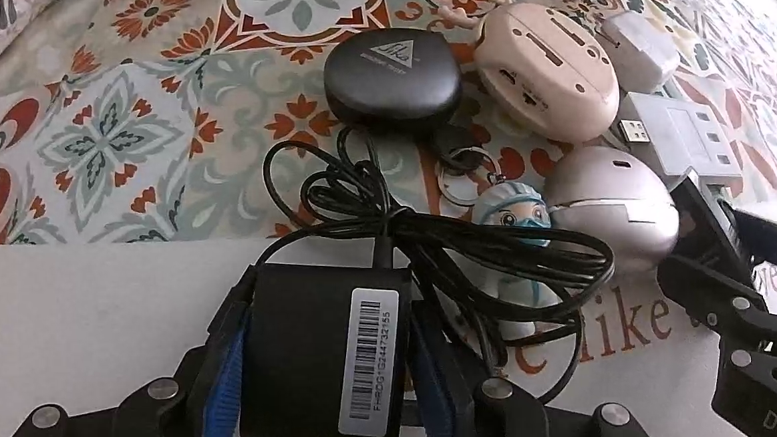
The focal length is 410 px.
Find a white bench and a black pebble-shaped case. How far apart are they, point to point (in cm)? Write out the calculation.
White bench: pixel (32, 323), depth ≈ 13.2 cm
Black pebble-shaped case: pixel (389, 81), depth ≈ 14.3 cm
Difference across the image ≈ 17.2 cm
Depth difference = 14.3 - 13.2 = 1.1 cm
Total distance = √(difference across the image² + depth difference²) = √(17.2² + 1.1²) = 17.2 cm
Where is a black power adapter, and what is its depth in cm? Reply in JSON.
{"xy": [323, 359], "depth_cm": 9.7}
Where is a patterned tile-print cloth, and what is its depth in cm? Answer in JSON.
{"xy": [100, 102], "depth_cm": 18.1}
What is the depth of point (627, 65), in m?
0.166
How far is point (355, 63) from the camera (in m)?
0.148
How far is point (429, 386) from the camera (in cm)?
8.2
